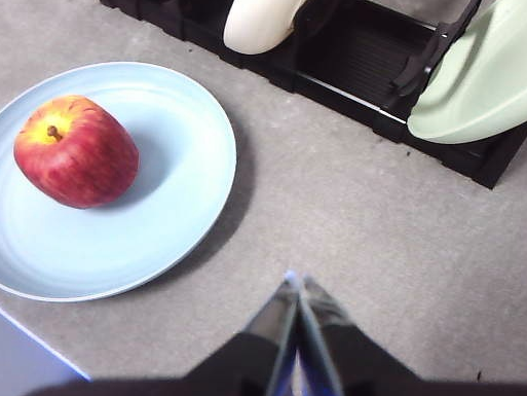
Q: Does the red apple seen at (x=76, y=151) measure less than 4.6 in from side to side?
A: Yes.
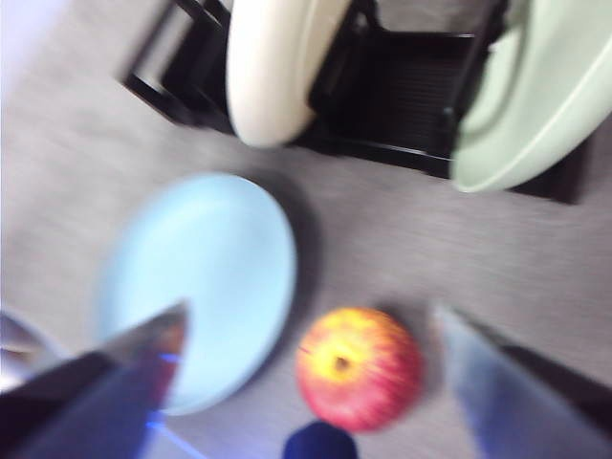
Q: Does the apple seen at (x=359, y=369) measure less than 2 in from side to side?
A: No.
